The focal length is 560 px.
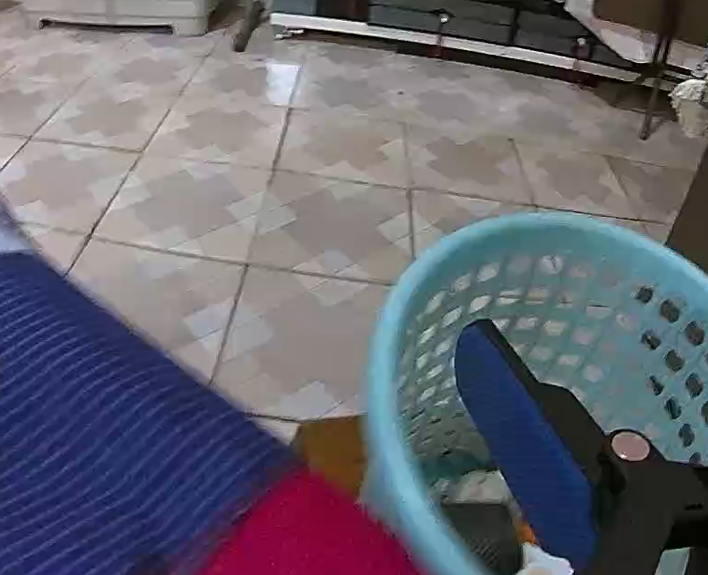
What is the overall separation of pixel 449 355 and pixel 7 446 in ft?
0.863

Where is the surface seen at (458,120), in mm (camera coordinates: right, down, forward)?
(306, -450, 1520)

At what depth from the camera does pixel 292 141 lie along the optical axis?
4.293 feet

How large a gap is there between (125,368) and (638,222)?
1.339 m

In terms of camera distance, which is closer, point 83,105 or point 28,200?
point 28,200

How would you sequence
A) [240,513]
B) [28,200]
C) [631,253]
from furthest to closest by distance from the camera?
[28,200] > [631,253] > [240,513]

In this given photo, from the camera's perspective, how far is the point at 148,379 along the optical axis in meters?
0.209

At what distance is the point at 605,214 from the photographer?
1274 mm

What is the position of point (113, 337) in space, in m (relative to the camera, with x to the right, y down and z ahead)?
(-0.099, 0.024, 0.222)

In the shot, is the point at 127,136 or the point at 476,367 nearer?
the point at 476,367

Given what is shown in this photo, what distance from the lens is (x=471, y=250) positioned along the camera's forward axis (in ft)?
0.993

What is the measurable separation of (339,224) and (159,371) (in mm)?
913

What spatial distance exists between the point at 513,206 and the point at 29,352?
1.176 metres

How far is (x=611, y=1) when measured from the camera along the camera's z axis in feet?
4.602

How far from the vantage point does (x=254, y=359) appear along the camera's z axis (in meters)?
0.848

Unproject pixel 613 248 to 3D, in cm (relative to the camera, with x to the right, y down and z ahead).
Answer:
(16.5, -1.7, 33.0)

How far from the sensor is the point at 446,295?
305 mm

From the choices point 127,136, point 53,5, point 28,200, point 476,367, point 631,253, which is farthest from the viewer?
point 53,5

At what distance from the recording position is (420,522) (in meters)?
0.184

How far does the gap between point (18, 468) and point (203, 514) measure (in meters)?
0.065

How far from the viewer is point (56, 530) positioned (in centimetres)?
15.1

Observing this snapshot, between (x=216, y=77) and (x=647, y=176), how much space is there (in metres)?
1.299

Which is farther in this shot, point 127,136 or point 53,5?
point 53,5
